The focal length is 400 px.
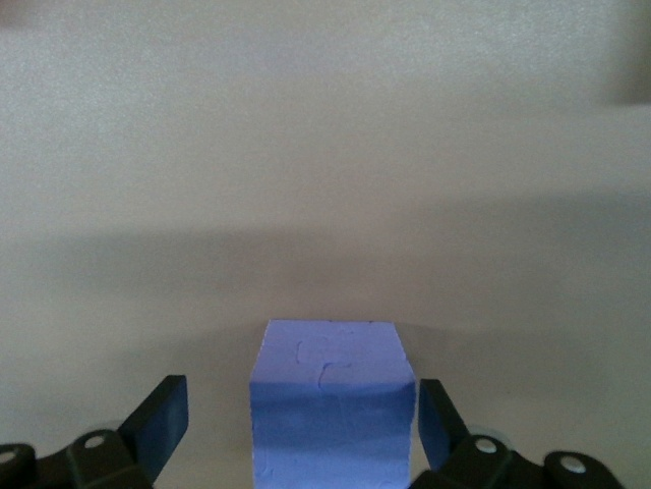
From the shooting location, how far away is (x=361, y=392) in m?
0.139

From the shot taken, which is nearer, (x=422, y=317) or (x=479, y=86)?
(x=479, y=86)

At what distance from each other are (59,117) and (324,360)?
0.157 meters

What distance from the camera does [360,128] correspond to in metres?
0.172

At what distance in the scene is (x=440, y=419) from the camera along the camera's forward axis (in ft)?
0.396

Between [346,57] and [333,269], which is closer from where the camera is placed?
[346,57]

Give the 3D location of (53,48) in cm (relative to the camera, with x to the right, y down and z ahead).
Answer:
(-11.7, -8.5, 16.6)

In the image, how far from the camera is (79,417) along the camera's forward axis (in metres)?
0.214

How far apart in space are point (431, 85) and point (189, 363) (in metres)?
0.177

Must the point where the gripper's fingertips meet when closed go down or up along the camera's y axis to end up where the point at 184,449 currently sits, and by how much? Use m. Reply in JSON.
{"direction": "down", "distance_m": 0.050}

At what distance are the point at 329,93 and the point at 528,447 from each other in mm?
211

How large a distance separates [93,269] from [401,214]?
0.496 ft

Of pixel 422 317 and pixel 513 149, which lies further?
pixel 422 317

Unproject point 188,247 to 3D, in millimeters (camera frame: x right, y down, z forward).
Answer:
(-67, -1, 187)

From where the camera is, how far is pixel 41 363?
0.674ft

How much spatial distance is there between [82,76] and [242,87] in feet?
0.228

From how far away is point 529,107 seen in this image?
16.9 cm

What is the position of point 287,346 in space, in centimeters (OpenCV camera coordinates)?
(-1.7, 4.1, 16.6)

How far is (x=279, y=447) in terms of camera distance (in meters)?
0.143

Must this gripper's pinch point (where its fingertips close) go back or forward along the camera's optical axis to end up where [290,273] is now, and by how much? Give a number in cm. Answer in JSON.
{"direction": "forward", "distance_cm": 2.6}

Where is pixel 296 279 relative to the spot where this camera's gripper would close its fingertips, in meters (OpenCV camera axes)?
(-0.005, -0.047, 0.026)

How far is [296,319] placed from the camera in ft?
0.643

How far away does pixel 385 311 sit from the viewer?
194 mm

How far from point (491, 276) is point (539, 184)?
0.154ft

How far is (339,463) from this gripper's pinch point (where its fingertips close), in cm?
2.9
